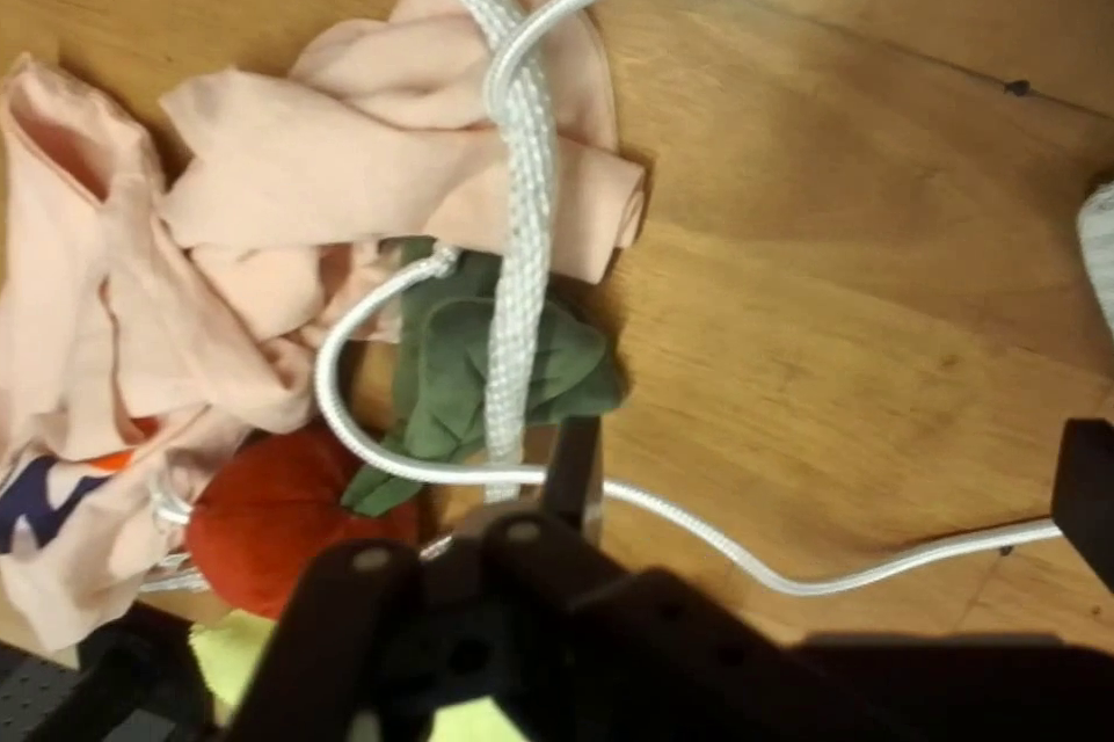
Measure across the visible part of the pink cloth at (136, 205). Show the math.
Actual size: about 14.3 cm
Edge pixels: (10, 73), (309, 385)
Size in the image = sqrt((309 - 10)^2 + (385 - 73)^2) = 432 px
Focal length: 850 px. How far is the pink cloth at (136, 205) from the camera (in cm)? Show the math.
Depth = focal length * actual size / size in the image = 850 * 14.3 / 432 = 28.1 cm
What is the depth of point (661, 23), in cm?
25.4
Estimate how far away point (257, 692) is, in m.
0.085
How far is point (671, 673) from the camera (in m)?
0.082
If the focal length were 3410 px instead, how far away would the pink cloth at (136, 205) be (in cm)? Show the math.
Depth = focal length * actual size / size in the image = 3410 * 14.3 / 432 = 112.9 cm
